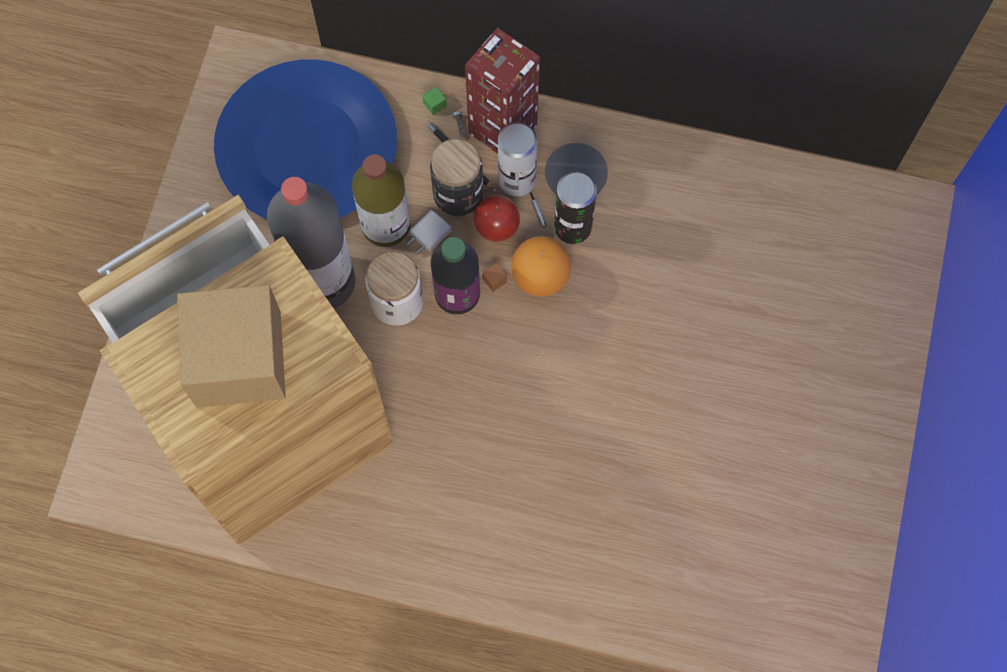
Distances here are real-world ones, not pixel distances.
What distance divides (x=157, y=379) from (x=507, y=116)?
2.038 feet

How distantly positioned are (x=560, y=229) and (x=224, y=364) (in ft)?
2.08

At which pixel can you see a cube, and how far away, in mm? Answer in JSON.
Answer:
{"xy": [494, 277], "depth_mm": 2085}

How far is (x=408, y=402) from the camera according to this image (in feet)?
6.74

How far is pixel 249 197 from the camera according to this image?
6.995 feet

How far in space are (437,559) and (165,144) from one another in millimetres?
1248

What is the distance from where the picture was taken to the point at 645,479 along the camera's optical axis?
201.8 centimetres

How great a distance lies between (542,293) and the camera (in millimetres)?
2057

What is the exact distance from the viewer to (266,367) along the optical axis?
63.43 inches

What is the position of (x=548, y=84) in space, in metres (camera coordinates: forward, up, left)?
(2.878, 0.476, -0.086)

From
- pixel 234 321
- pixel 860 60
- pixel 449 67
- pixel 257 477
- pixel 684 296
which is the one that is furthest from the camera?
pixel 449 67

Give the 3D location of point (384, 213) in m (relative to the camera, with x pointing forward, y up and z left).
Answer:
(2.016, 0.162, 0.158)

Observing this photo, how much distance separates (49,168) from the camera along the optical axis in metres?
2.87

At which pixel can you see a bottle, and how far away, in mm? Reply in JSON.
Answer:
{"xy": [381, 201], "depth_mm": 1991}

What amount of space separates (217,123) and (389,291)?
395 millimetres

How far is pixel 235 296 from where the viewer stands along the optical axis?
163.7cm

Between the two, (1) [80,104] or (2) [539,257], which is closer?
(2) [539,257]

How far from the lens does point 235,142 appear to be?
7.102ft

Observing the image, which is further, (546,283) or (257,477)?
(546,283)
